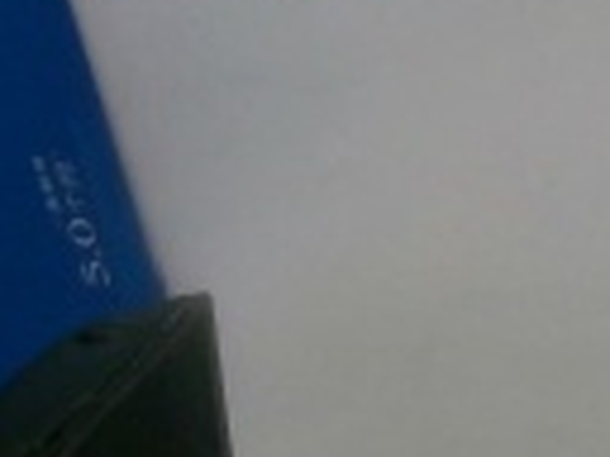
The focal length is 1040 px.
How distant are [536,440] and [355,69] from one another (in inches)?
4.30

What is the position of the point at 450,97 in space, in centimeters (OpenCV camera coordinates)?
(3.8, -3.4, 26.6)

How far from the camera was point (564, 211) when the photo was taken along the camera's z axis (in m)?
0.260

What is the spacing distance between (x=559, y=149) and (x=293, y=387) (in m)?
0.098

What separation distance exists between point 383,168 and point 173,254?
0.064 meters

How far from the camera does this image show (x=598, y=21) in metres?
0.251

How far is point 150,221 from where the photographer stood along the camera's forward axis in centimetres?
29.9

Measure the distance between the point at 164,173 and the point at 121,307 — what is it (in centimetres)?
3.9

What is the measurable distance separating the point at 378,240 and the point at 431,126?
0.034 metres

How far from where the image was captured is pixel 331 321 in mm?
285

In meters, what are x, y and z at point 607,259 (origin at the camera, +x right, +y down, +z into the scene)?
(0.077, 0.008, 0.258)

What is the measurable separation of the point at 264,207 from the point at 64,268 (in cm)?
5.3

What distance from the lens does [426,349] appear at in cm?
27.7

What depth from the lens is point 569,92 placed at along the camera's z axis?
25.6 centimetres

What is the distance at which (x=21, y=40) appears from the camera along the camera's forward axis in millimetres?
272

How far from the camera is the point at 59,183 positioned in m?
0.270

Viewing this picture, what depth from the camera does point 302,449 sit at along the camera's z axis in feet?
0.962

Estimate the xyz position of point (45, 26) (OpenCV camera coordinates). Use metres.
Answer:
(-0.061, -0.050, 0.283)
